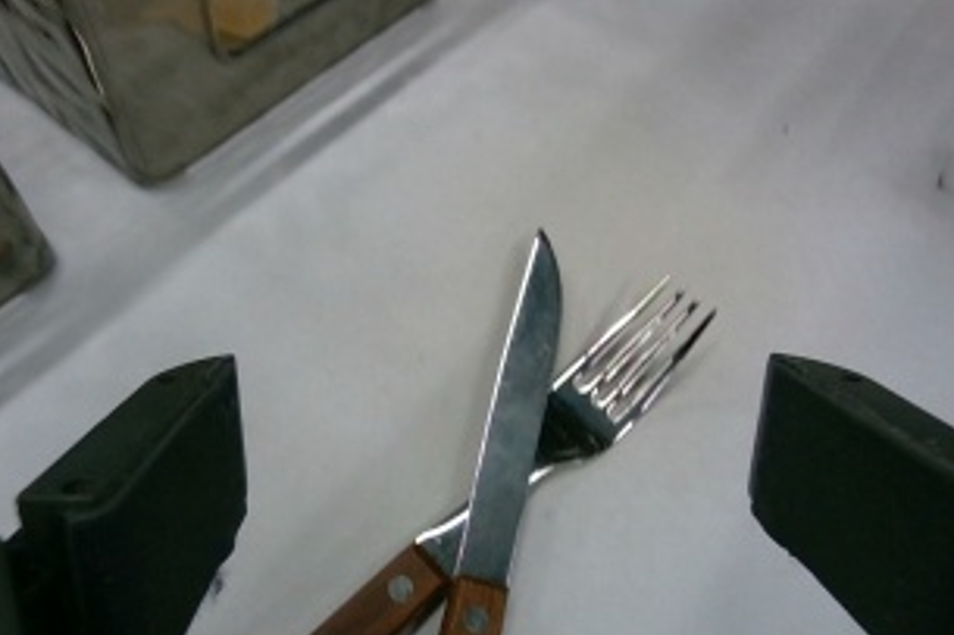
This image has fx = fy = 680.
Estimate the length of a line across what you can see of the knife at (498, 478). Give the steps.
True span ≈ 1.3 cm
Edge pixels: (477, 474), (526, 485)
Span in the image = √((526 − 477)² + (485 − 474)²) = 50 px
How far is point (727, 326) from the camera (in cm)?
21.5
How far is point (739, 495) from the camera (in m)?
0.189
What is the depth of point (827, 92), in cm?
27.8
